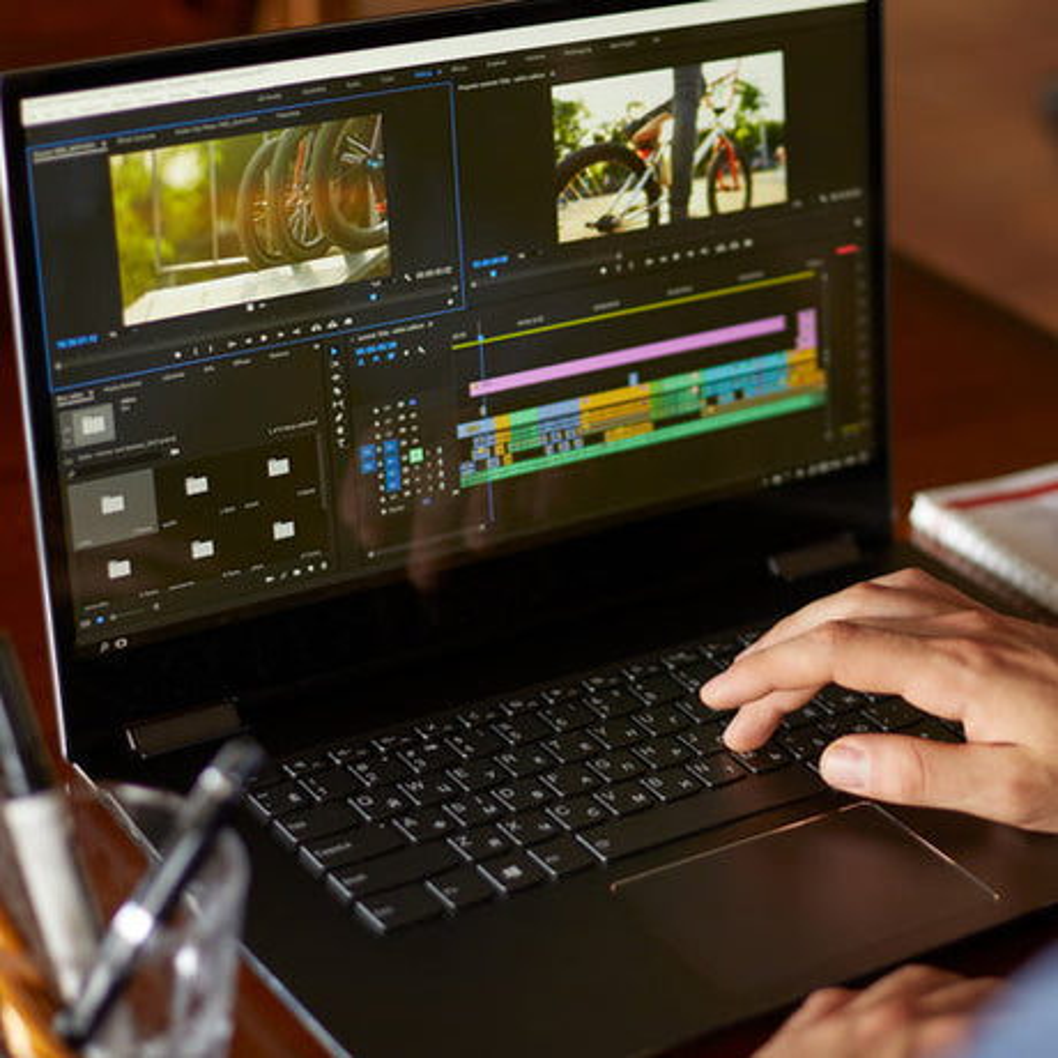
I'm about to grab the pen at pixel <159, 886>. How wide is it in m? Answer in JSON. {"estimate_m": 0.012}
How long would the laptop trackpad be if I held it up to a ruler in m? Answer in JSON. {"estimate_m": 0.120}
Is the pen at pixel <159, 886> or the laptop key at pixel <700, 813> the nearer one? Answer in JSON. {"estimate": "pen"}
